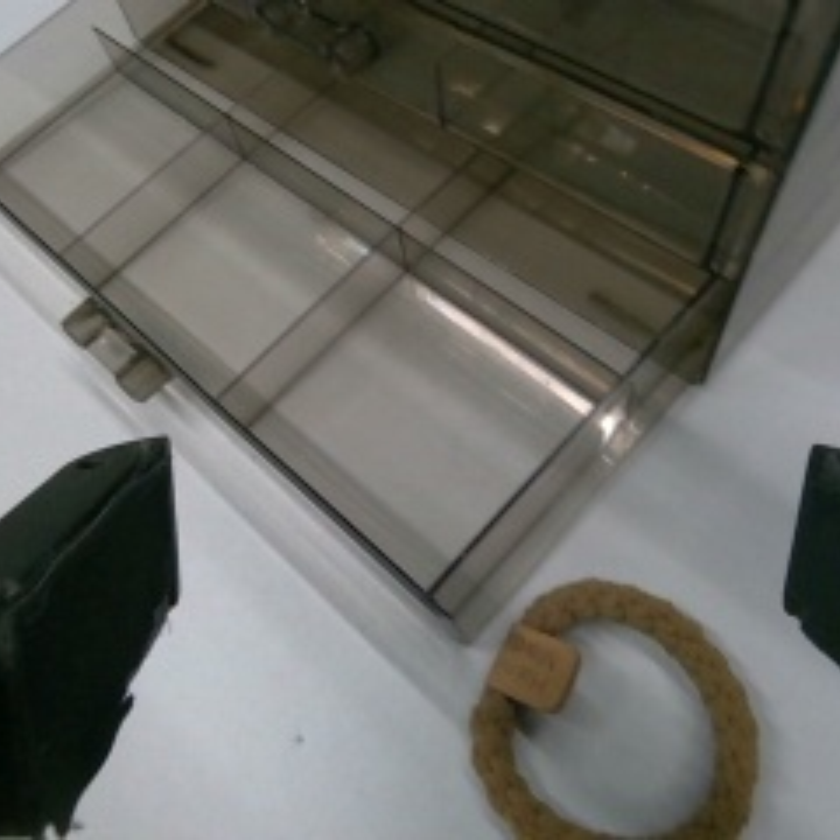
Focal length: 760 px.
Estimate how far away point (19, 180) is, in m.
0.26
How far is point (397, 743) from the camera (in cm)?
15.7
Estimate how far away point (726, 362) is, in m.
0.19
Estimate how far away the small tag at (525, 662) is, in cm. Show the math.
Actual size ≈ 1.5 cm
Edges: (501, 651), (570, 685)
Size in pixels = √((570 − 501)² + (685 − 651)²) = 77 px
Distance = focal length × actual size ÷ size in pixels = 760 × 1.5 ÷ 77 = 14.8 cm
